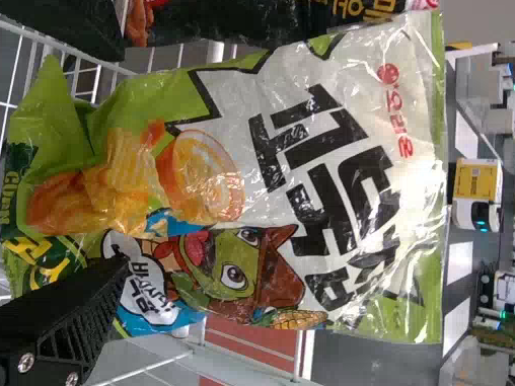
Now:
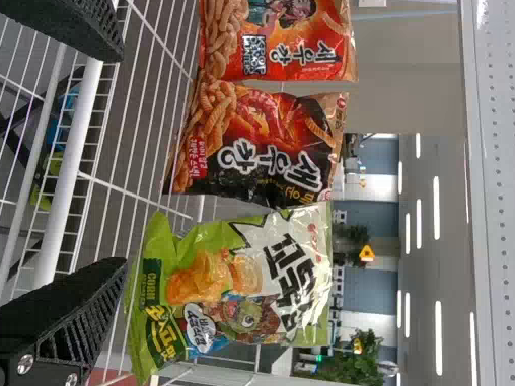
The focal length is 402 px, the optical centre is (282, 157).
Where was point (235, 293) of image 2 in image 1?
[179, 217]
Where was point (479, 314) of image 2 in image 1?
out of view
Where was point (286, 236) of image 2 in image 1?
[314, 92]
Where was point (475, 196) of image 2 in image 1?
out of view
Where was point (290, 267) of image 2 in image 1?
[320, 166]
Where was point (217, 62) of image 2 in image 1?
out of view
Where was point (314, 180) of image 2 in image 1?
out of view
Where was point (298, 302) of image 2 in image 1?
[348, 248]
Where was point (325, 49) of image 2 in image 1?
out of view
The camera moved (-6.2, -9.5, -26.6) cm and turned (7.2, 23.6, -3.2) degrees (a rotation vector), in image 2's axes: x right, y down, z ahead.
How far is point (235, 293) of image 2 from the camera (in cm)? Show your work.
Same point in image 1: (179, 217)
Lens distortion: small
Without the rotation = (179, 217) rotated by (-7.2, -23.6, 3.2) degrees = (-45, 278)
Disparity in x = -45 − 235 = -280 px
Pixels from centre = -45 − 282 = -327 px
Depth = (focal length × move right − pixels from centre × move ahead) ÷ disparity = (402 × (-6.2) − (-327) × (-26.6)) ÷ (-280) = (-2492.4 − 8698.2) ÷ (-280) = -11190.6 ÷ (-280) = 40.0 cm
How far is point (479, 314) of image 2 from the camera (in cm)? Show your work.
Same point in image 1: out of view, so can't triangulate
Depth by eye ≈ 44.8 cm
